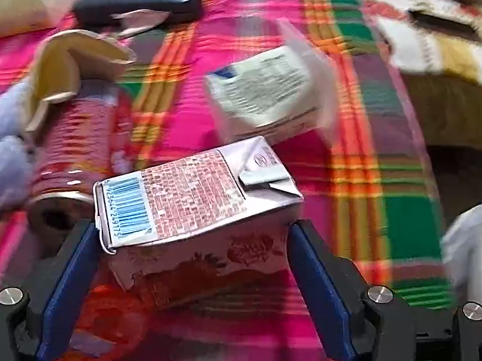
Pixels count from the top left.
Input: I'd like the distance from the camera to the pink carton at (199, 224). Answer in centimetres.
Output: Looks like 10.9 centimetres.
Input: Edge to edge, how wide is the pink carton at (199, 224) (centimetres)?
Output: Something like 6.7 centimetres.
